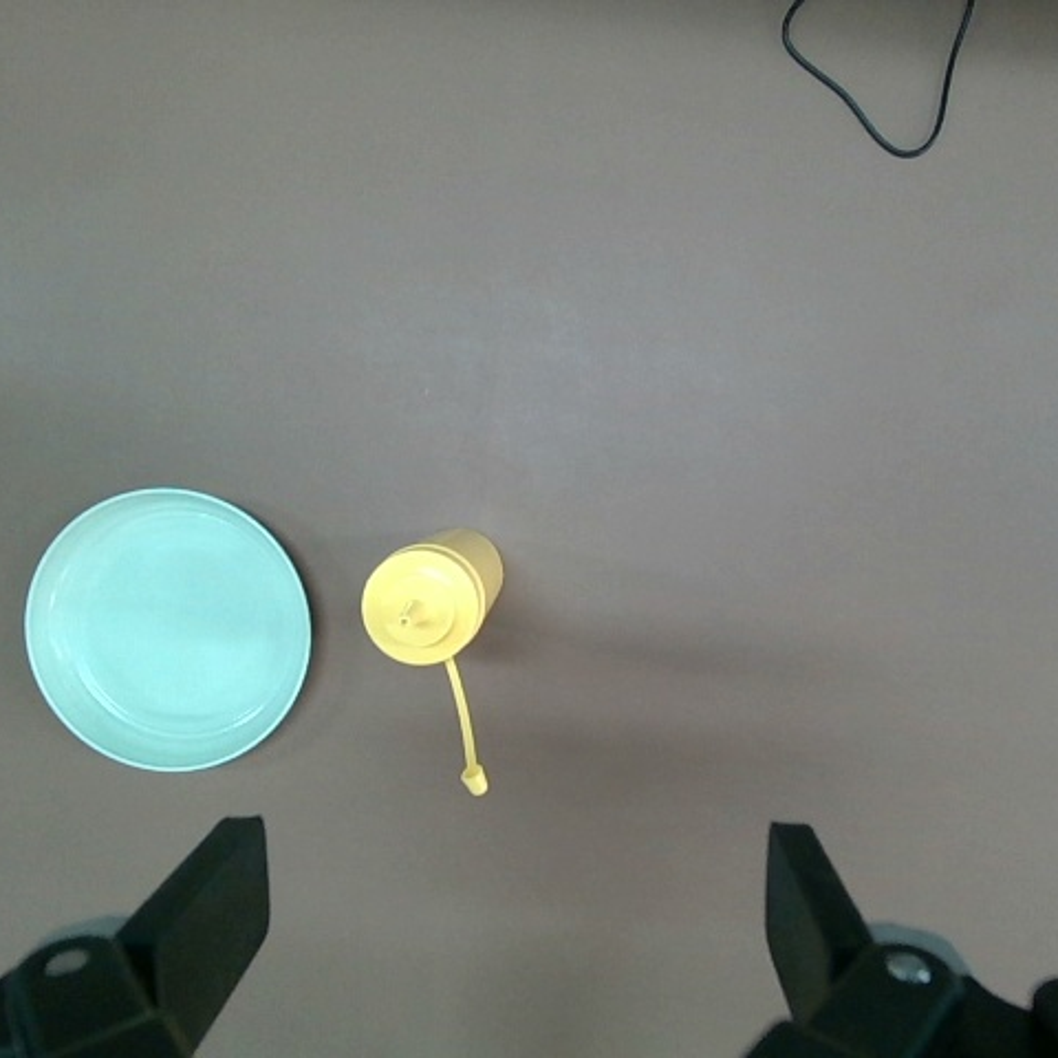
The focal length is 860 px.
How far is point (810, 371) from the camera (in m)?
0.60
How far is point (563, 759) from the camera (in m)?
0.62
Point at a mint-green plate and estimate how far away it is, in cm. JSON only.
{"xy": [166, 605], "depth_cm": 60.4}
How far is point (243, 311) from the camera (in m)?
0.60
